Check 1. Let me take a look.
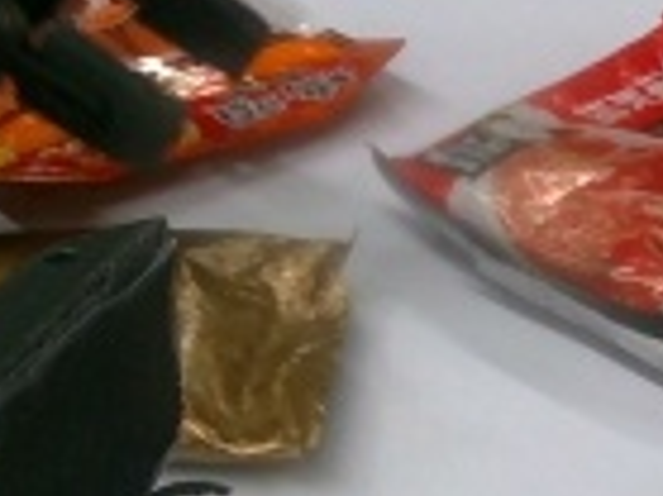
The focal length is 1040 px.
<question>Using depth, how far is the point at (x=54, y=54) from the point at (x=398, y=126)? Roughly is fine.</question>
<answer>My estimate is 21 centimetres.</answer>
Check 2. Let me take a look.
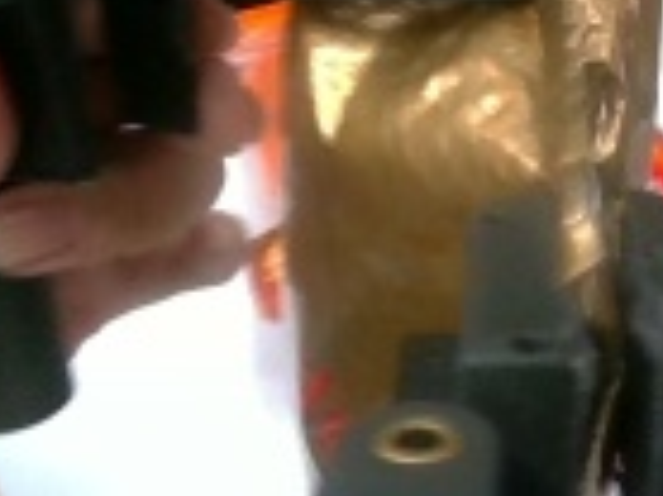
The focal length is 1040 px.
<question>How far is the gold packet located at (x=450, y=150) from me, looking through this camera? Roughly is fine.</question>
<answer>12 centimetres from the camera.</answer>
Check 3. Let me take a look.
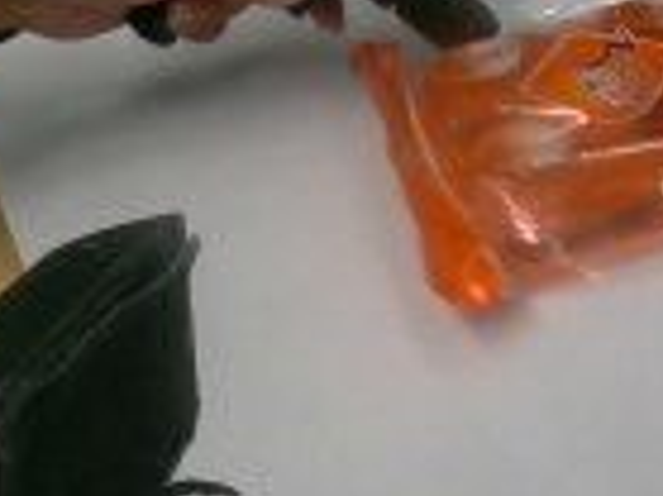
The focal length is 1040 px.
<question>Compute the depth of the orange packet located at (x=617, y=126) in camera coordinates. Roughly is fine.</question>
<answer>The camera is 37 centimetres from the orange packet located at (x=617, y=126).</answer>
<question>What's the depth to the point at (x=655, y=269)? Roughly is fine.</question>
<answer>Close to 33 centimetres.</answer>
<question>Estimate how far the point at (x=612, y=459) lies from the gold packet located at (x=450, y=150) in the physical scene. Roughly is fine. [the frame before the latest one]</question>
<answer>roughly 5 centimetres</answer>
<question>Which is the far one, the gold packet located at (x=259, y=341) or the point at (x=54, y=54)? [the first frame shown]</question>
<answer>The gold packet located at (x=259, y=341) is more distant.</answer>
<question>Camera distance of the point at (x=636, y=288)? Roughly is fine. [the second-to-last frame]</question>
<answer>Looks like 9 centimetres.</answer>
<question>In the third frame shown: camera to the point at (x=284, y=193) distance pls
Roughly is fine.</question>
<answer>Close to 42 centimetres.</answer>
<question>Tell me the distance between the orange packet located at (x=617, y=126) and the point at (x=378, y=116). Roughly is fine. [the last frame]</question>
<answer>Roughly 11 centimetres.</answer>
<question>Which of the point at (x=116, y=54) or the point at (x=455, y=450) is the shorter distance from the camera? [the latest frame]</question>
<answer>Going with the point at (x=455, y=450).</answer>
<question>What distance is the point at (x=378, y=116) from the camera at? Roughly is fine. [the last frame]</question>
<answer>I'd say 44 centimetres.</answer>
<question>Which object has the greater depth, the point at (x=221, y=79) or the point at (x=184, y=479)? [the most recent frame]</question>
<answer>The point at (x=221, y=79), I'd say.</answer>
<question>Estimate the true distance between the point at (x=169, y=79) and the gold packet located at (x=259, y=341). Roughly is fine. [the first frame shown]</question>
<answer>My estimate is 21 centimetres.</answer>
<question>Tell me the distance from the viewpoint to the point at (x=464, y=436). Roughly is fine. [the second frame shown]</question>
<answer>7 centimetres or so.</answer>
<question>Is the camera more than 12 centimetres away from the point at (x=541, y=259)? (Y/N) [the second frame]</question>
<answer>N</answer>
